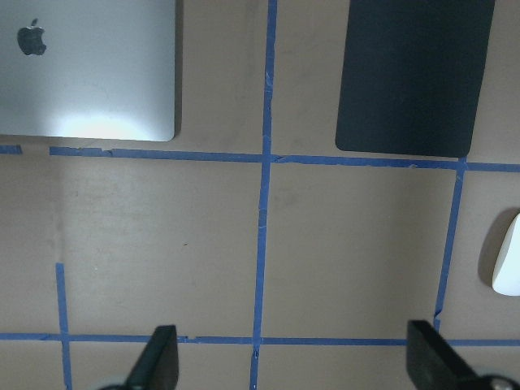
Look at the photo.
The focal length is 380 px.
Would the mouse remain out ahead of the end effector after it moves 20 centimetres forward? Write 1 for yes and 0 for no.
1

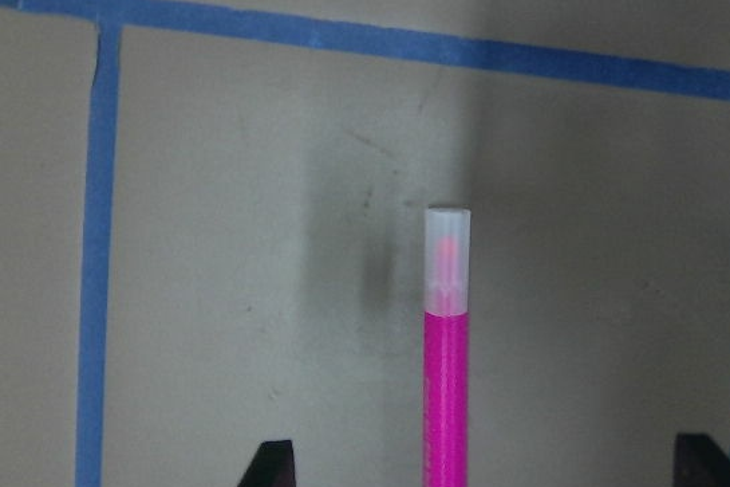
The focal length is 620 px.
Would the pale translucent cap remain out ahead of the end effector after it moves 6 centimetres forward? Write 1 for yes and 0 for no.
0

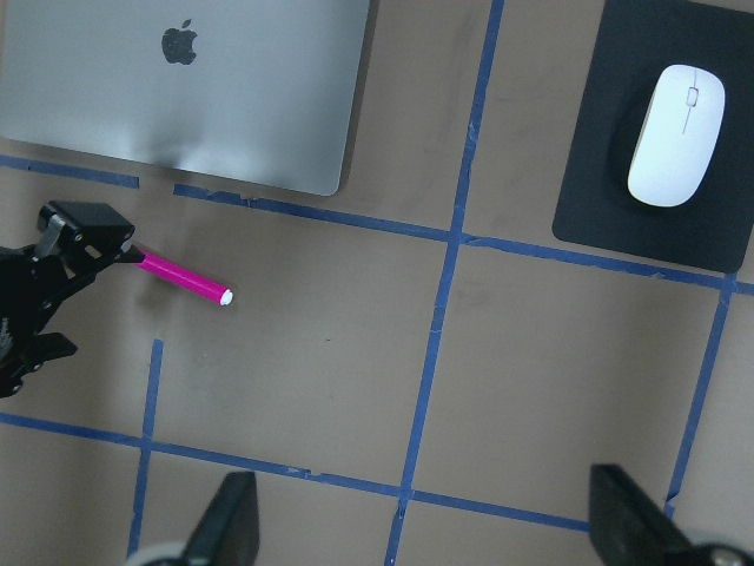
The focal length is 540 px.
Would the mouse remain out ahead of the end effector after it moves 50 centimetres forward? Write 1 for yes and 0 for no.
0

